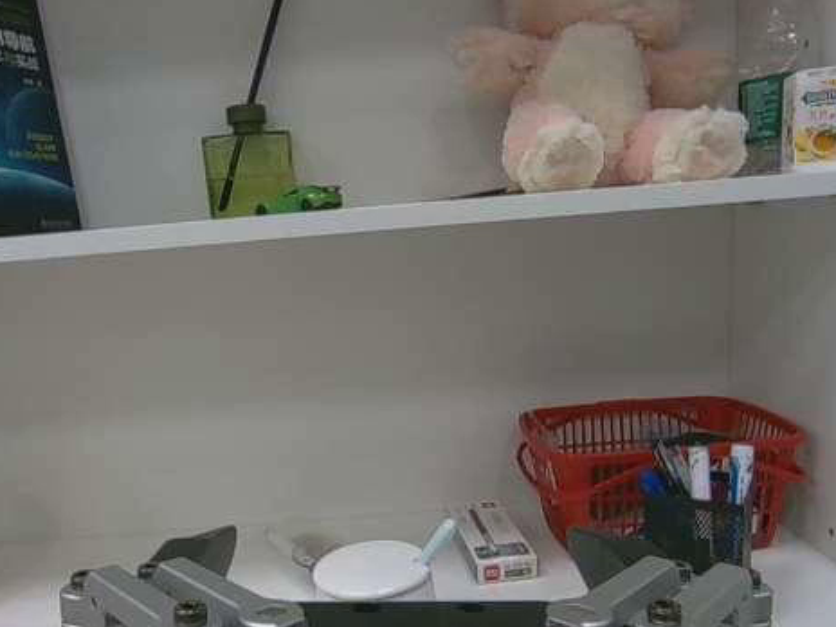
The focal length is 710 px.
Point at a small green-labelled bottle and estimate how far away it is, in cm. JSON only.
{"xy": [265, 177], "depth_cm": 71.8}
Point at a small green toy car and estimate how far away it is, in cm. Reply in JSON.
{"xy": [301, 195], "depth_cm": 57.7}
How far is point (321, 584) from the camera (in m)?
0.474
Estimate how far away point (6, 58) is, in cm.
67.7
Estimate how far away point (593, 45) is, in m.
0.637
